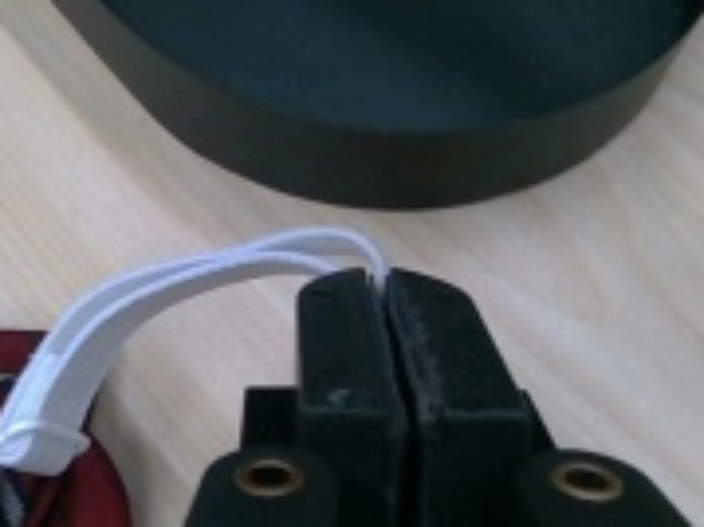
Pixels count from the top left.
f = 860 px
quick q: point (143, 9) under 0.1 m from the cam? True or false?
False
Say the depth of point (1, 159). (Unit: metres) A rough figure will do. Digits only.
0.19
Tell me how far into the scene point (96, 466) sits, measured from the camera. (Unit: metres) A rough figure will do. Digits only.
0.15
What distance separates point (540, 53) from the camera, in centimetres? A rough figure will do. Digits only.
21
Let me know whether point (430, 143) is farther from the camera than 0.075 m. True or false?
True
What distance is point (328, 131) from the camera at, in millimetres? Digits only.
163
